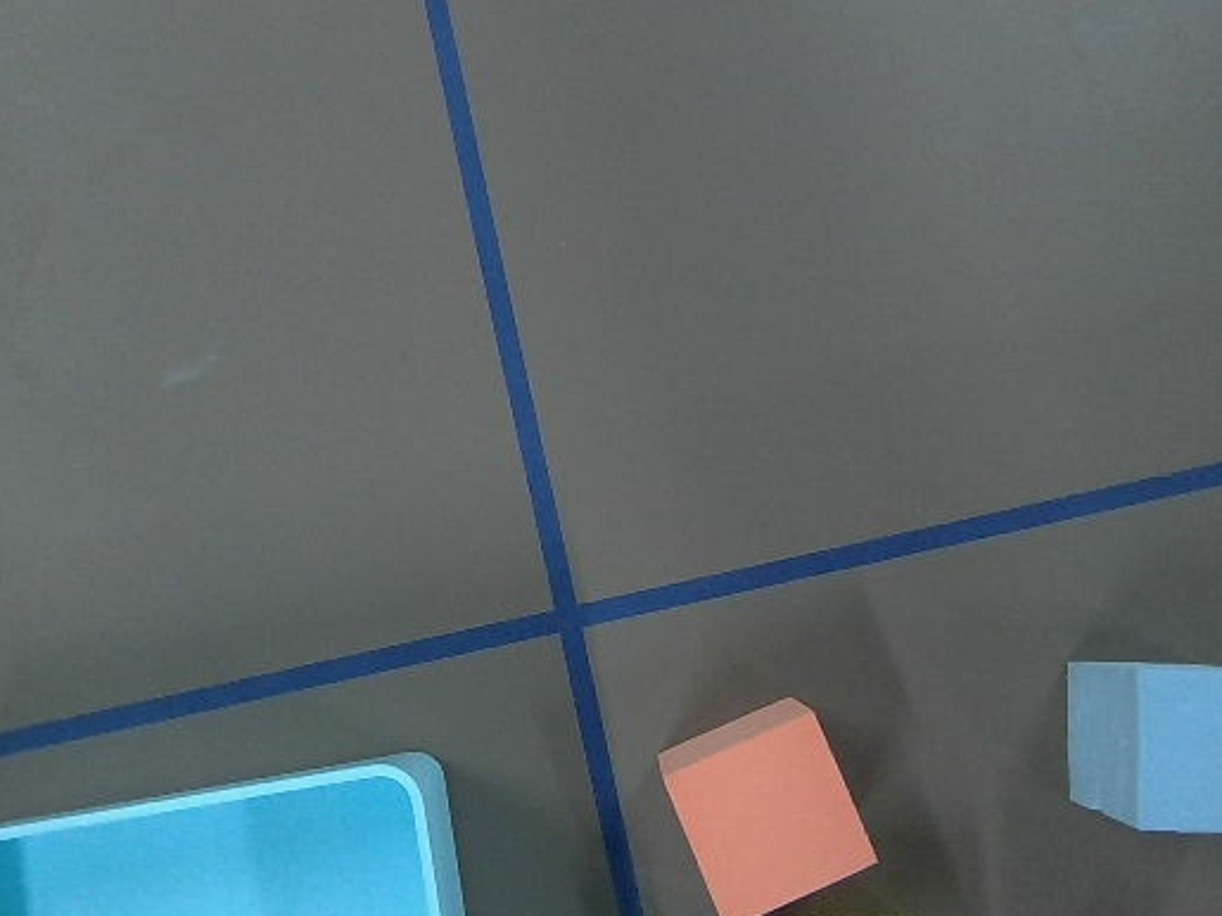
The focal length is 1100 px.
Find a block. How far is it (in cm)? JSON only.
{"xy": [758, 791], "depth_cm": 41.2}
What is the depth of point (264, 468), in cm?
48.4
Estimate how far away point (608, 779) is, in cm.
47.0
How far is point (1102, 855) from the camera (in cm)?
46.6
